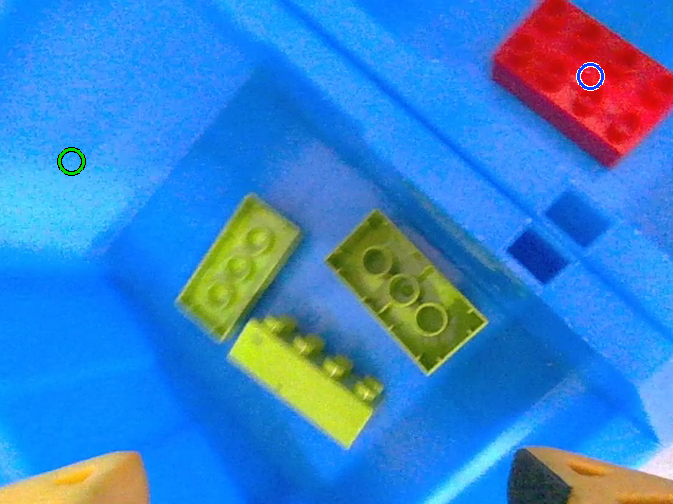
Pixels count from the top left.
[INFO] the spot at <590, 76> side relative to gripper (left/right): Right.
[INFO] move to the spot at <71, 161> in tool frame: Left by 10.7 cm, up by 3.4 cm, forward by 13.7 cm.
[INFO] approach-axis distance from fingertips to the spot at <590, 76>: 12.9 cm.
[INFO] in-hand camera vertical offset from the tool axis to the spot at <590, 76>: Up by 6.7 cm.
